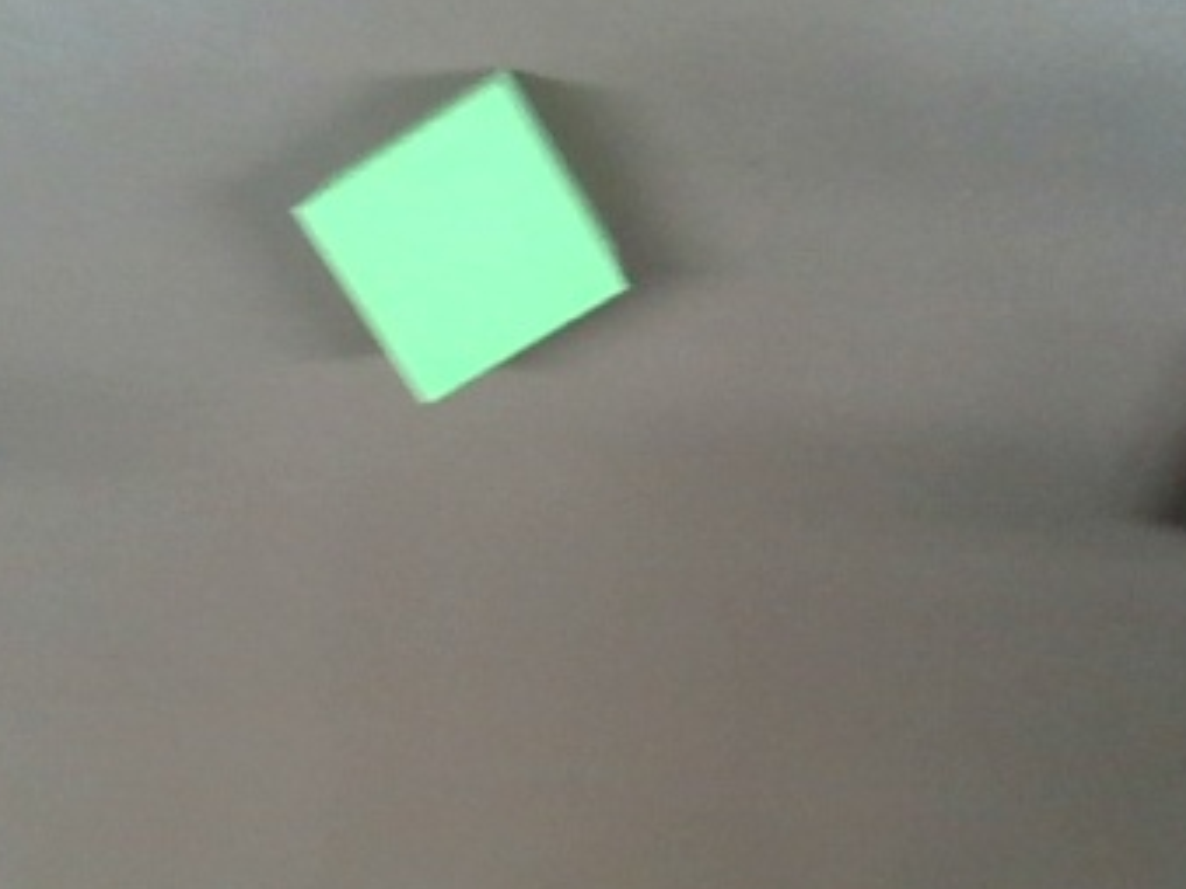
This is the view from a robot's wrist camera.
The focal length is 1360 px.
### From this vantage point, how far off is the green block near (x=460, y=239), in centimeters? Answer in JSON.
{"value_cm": 34.4}

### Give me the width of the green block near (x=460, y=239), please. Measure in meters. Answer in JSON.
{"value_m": 0.063}

